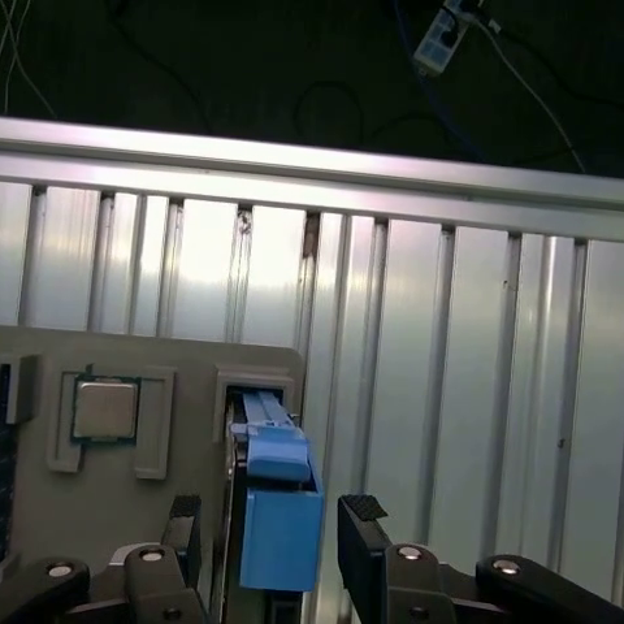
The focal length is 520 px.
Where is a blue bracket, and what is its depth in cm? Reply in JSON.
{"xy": [284, 501], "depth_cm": 13.8}
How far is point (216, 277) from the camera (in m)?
0.30
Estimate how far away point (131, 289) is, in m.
0.30
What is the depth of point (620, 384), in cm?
30.3
